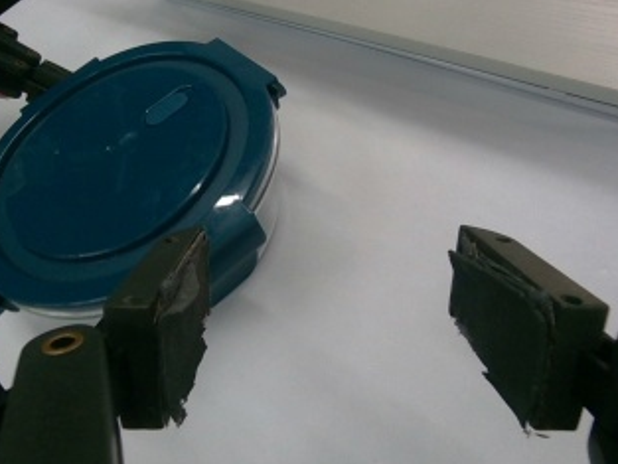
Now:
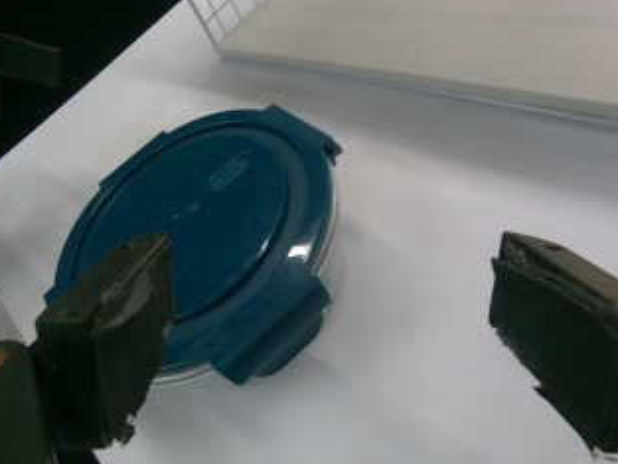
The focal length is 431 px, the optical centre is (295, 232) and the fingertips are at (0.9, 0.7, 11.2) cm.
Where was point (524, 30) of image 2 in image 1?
out of view
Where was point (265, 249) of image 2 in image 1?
[201, 186]
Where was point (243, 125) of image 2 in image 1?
[184, 58]
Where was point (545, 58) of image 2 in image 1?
[496, 24]
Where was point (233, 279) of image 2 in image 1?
[166, 214]
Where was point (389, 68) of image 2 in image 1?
[336, 16]
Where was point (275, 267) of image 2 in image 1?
[210, 204]
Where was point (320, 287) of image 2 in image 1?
[257, 225]
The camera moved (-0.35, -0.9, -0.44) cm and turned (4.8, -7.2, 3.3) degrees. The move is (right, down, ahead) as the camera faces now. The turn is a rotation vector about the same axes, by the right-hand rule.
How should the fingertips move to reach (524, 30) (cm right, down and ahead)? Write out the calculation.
In image 1: out of view, so can't triangulate
Depth by eye ~ 26.8 cm
Right of the camera ~ 14.4 cm
Down from the camera ~ -12.7 cm
From the fingertips = (right, down, depth) - fingertips = (14.4, -12.7, 26.8) - (0.9, 0.7, 11.2) = (13.5, -13.4, 15.6) cm
If I closed now, would that point be between the fingertips? no
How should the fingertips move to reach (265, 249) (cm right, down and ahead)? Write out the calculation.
In image 1: (201, 186)
Lens distortion: small
With the camera's turn undone = (201, 186) rotated by (-4.8, 7.2, -3.3) degrees = (255, 227)
Parallax in y = 227 - 249 = -22 px
Pixels from centre = 227 - 232 = -5 px
Depth = (focal length * move down - pixels from centre * move ahead) / parallax = (431 * (-0.9) - (-5) * (-0.44)) / (-22) = (-387.9 - 2.2) / (-22) = -390.1 / (-22) = 17.7 cm
Right of the camera = (x - centre x) * depth / focal length = (265 - 295) * 17.7 / 431 = -1.2 cm
Down from the camera = (y - centre y) * depth / focal length = (249 - 232) * 17.7 / 431 = 0.7 cm
From the fingertips = (right, down, depth) - fingertips = (-1.2, 0.7, 17.7) - (0.9, 0.7, 11.2) = (-2.1, 0.0, 6.5) cm
If I closed now, would that point be between the fingertips? no
